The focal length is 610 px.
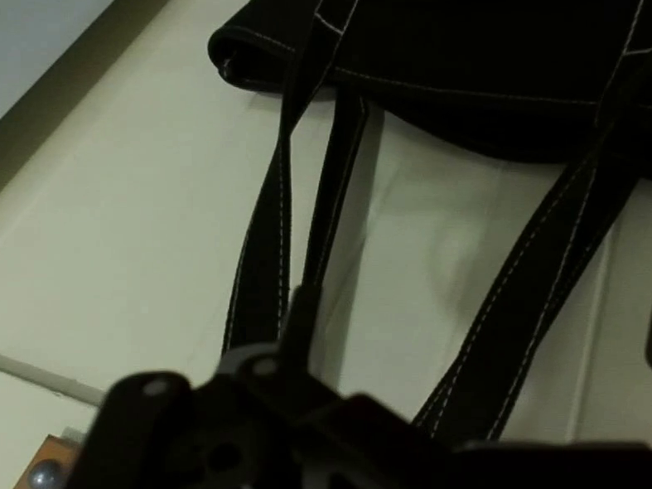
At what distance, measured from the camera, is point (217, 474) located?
0.116m

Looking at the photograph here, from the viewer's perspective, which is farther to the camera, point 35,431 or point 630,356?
point 35,431

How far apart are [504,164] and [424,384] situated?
0.177 metres

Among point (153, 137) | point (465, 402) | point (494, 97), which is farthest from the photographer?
point (153, 137)

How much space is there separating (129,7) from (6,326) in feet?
1.371

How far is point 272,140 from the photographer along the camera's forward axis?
0.532 metres

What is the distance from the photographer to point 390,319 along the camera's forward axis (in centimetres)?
40.1

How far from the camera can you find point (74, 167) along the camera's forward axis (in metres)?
0.589

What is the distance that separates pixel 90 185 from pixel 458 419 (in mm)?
422

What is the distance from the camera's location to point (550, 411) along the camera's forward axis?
1.112 feet

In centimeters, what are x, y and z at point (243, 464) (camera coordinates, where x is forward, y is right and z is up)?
(11.7, -1.5, -4.2)

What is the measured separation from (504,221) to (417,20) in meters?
0.158

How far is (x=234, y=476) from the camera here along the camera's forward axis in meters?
0.118

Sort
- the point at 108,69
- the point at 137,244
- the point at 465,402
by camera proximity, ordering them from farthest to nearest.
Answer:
the point at 108,69, the point at 137,244, the point at 465,402

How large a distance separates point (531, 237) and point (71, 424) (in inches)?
12.18

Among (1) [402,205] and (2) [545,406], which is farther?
(1) [402,205]

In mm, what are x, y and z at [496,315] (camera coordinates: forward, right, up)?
(282, 81, -34)

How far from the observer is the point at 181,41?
67.4 cm

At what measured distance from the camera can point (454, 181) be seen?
449 millimetres

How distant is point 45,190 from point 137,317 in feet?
0.653

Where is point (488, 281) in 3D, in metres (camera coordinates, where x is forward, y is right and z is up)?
(0.397, 0.108, -0.025)

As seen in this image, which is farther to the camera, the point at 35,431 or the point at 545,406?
the point at 35,431

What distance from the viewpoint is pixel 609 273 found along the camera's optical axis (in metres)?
0.370
